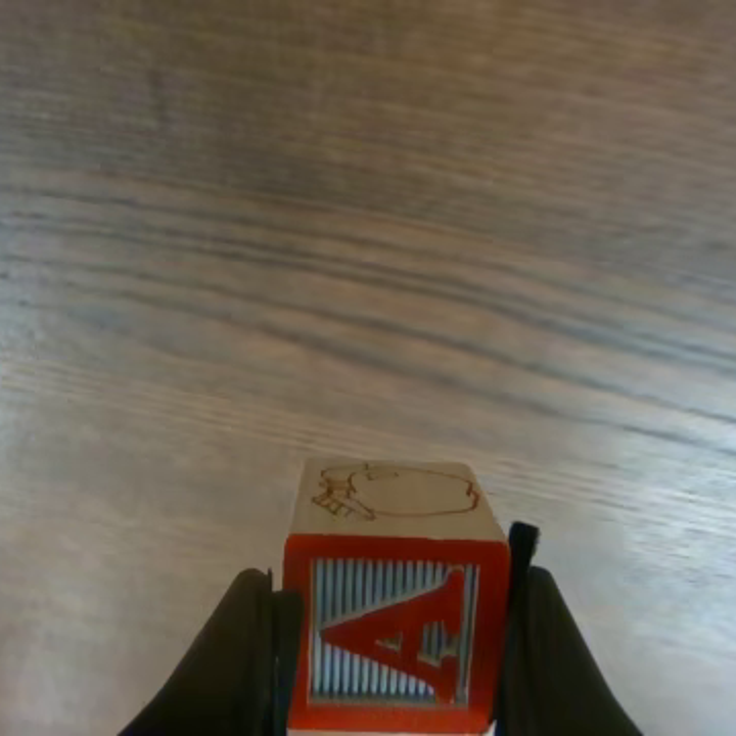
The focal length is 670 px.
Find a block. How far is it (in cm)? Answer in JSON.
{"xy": [395, 548], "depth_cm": 8.4}
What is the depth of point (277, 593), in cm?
8.2
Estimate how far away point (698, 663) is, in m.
0.20
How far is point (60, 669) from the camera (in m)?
0.23
